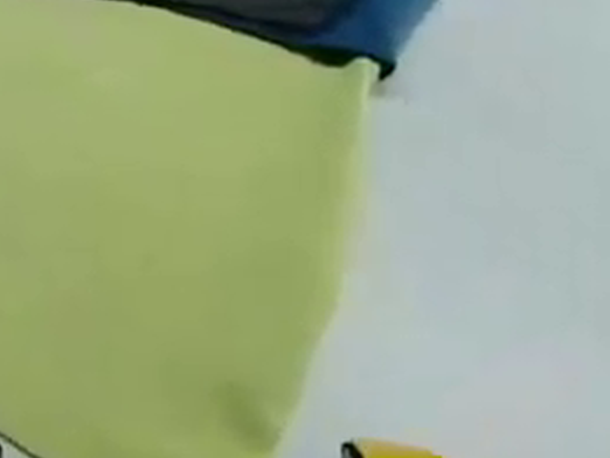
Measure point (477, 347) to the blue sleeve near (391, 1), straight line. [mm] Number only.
231
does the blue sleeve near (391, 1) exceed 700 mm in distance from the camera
no
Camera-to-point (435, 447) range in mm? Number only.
171
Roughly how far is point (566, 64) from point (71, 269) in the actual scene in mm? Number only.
364
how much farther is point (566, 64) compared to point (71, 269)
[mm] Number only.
145
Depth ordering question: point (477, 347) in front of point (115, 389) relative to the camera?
no
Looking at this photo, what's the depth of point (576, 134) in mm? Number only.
284
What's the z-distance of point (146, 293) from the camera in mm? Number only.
184
